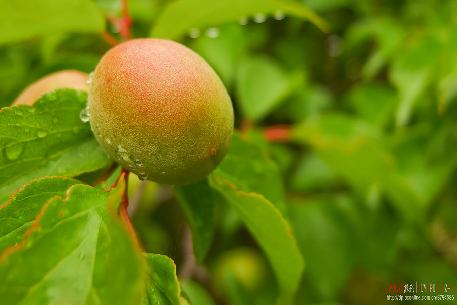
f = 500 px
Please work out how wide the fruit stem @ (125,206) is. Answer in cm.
0.2

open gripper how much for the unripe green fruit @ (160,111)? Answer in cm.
3.8

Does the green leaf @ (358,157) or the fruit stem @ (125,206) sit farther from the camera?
green leaf

